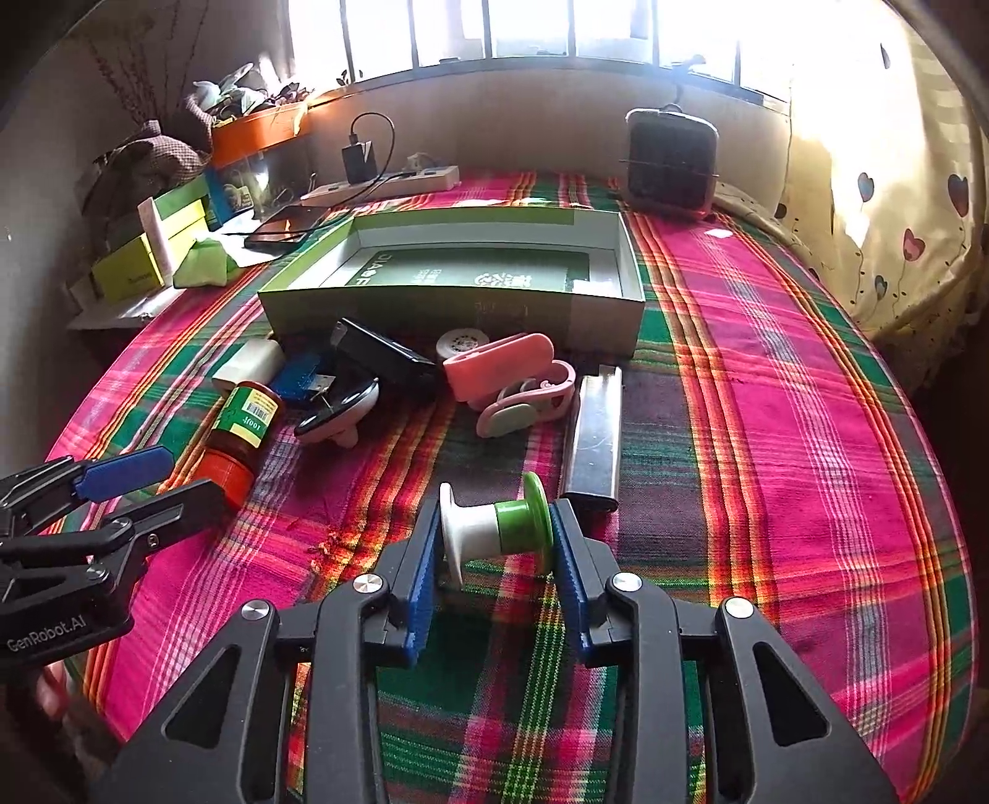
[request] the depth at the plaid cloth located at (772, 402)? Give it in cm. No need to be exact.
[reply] 17 centimeters
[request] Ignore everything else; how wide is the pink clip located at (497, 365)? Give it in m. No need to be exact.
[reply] 0.02 meters
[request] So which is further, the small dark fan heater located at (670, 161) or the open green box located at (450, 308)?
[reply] the small dark fan heater
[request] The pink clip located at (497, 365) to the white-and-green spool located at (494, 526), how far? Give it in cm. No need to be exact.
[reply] 7 centimeters
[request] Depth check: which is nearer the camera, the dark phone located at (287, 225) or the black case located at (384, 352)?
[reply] the black case
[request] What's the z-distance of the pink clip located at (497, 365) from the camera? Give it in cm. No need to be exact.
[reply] 16 centimeters
